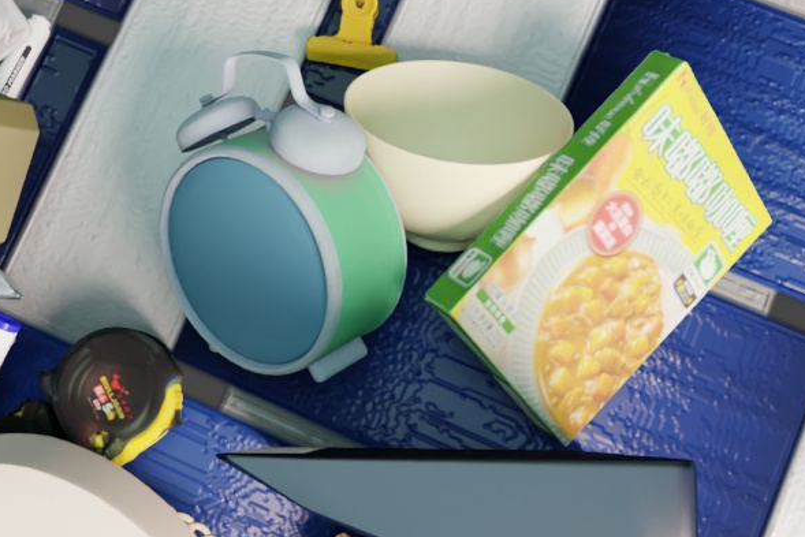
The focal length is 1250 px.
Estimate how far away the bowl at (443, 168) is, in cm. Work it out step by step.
Opposite edges: (345, 112), (570, 113)
Physical size ≈ 11.9 cm
Apparent size = √((570 - 345)² + (113 - 112)²) = 225 px
Distance = focal length · physical size / apparent size = 1250 · 11.9 / 225 = 66.1 cm
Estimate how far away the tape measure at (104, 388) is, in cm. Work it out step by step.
Opposite edges: (65, 437), (167, 347)
Physical size ≈ 7.3 cm
Apparent size = √((167 - 65)² + (437 - 347)²) = 136 px
Distance = focal length · physical size / apparent size = 1250 · 7.3 / 136 = 67.1 cm
